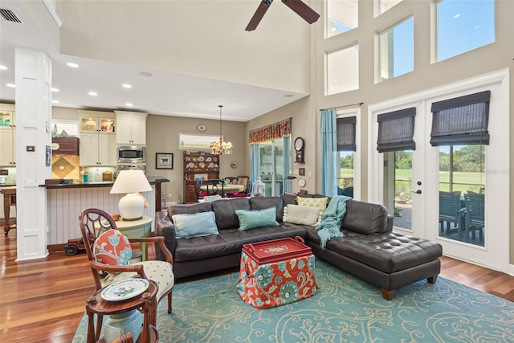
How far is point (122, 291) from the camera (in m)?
1.370
